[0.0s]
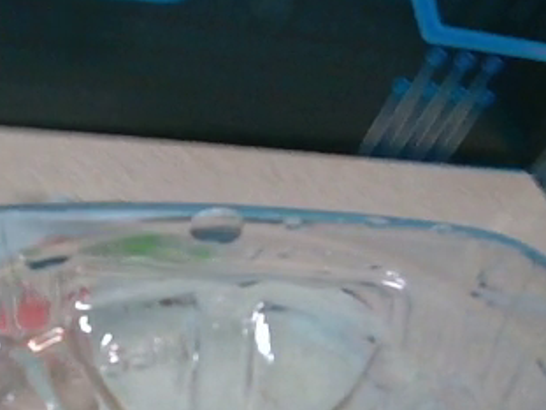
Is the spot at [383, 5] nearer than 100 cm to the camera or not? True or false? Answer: true
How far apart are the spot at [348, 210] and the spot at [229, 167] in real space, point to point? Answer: 12.9 cm
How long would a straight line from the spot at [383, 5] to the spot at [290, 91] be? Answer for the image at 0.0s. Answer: 11.3 cm
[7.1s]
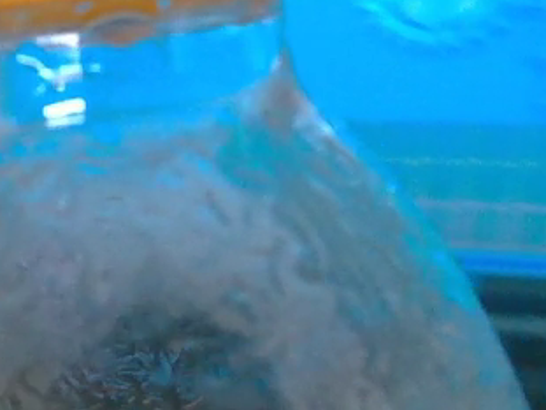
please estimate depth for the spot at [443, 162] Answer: 55.7 cm
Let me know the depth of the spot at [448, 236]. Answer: 57.8 cm
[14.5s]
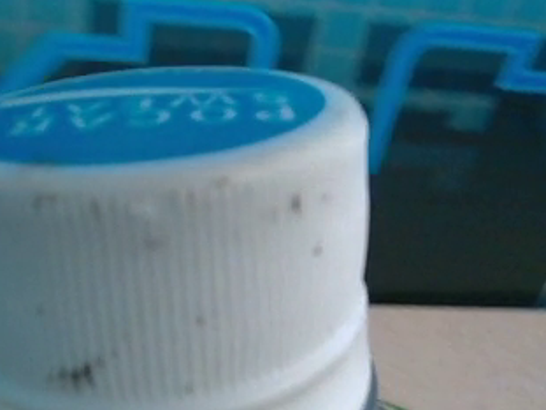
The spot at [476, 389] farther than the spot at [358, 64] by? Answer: 9.0 cm
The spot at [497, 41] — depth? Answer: 59.5 cm
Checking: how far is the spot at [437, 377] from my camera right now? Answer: 67.0 cm
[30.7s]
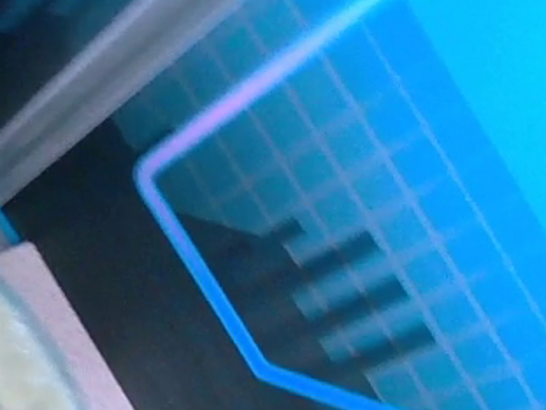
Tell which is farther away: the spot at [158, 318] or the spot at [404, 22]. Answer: the spot at [158, 318]
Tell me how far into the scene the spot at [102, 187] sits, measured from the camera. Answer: 61.9 cm
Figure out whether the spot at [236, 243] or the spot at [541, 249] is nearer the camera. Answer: the spot at [541, 249]
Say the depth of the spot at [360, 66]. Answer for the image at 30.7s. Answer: 52.1 cm
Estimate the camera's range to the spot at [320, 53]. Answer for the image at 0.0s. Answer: 68.0 cm
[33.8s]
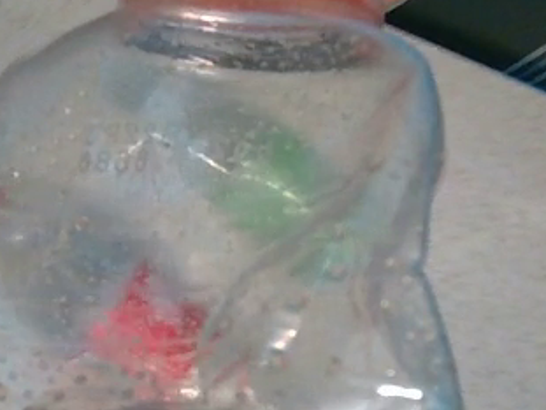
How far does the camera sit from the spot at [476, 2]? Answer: 57.2 cm
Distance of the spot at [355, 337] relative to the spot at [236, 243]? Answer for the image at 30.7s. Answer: 12.6 cm
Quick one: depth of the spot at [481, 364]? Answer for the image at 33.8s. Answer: 49.2 cm
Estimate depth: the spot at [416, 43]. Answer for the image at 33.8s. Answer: 58.5 cm
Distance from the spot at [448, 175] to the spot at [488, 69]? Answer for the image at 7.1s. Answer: 8.2 cm
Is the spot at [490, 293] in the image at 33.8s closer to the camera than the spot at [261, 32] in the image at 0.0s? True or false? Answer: true
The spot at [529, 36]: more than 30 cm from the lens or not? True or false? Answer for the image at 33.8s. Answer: true
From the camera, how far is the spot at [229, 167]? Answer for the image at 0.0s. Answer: 69.0 cm
